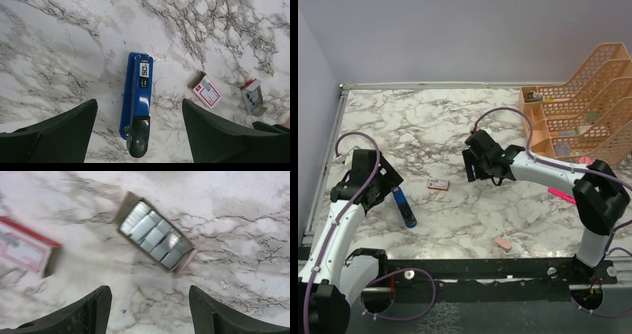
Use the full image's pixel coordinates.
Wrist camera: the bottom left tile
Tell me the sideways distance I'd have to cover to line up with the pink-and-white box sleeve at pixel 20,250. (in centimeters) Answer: Left 13.1 centimeters.
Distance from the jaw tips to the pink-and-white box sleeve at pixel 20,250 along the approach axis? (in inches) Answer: 2.0 inches.
